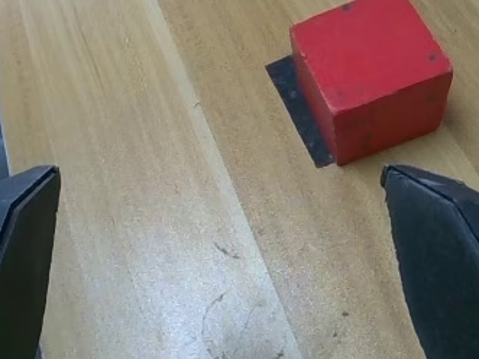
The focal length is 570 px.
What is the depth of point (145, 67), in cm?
27.1
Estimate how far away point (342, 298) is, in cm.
19.8
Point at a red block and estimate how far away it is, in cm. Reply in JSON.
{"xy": [374, 67], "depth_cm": 19.0}
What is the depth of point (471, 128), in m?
0.211
